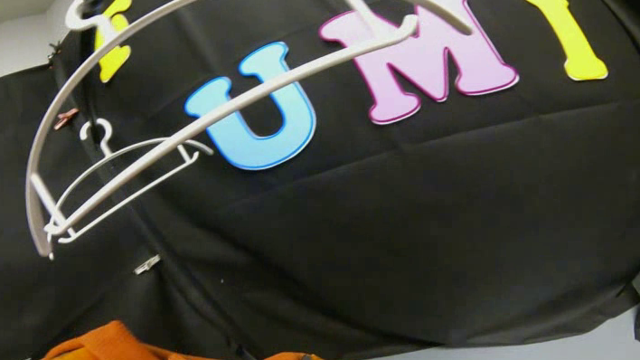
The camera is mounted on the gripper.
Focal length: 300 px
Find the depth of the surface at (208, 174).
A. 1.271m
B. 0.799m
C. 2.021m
B
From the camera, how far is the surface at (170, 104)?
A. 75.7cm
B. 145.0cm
A
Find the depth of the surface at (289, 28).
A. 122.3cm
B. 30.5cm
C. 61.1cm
C
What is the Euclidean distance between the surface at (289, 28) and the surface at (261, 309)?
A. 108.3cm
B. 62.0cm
A
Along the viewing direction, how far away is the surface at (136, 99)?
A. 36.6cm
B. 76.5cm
B
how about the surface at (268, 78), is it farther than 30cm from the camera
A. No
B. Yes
B
